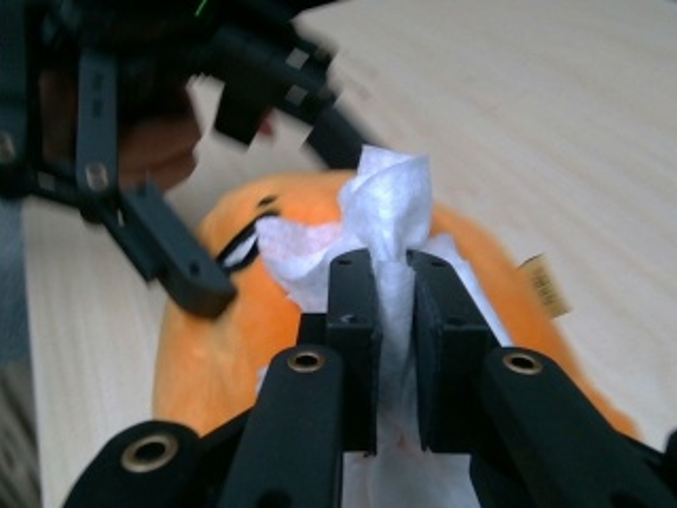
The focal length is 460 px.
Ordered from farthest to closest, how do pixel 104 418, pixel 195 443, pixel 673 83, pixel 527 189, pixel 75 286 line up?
pixel 673 83
pixel 527 189
pixel 75 286
pixel 104 418
pixel 195 443

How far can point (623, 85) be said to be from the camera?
34.5 cm

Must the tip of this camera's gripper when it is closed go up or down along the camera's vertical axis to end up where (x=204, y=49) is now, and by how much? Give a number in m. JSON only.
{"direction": "up", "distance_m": 0.080}

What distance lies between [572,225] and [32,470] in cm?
35.4

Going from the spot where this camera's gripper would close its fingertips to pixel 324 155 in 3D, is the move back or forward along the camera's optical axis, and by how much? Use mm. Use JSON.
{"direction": "forward", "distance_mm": 68}

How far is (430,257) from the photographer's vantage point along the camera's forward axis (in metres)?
0.098

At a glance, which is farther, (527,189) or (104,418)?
(527,189)

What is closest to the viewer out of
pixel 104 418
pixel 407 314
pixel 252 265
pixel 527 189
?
pixel 407 314

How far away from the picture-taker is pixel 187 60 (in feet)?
0.548

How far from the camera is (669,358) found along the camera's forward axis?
0.196 m

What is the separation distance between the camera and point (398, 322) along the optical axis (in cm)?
9.0

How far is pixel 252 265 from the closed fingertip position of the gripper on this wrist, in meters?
0.030

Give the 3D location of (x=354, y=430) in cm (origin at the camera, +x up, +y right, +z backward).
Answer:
(-2.9, 0.3, -7.4)

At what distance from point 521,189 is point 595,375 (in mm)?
123

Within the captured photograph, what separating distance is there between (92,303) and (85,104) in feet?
0.474

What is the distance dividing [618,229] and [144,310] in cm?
25.7

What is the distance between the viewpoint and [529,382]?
0.061 meters

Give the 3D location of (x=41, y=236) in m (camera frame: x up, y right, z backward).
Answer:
(0.011, -0.187, -0.288)

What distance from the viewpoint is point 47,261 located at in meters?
0.271

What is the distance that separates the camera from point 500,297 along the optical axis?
0.121 m

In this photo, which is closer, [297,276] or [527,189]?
[297,276]

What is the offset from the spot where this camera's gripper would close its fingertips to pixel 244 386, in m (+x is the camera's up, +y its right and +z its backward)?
(-0.022, -0.029, 0.014)

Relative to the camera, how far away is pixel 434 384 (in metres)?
0.073

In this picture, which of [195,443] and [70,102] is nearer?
[195,443]

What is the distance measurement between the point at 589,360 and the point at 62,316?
25.9 cm

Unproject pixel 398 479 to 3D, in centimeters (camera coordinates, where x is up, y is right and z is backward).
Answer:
(-4.2, 1.1, -8.5)

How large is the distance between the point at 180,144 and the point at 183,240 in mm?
86
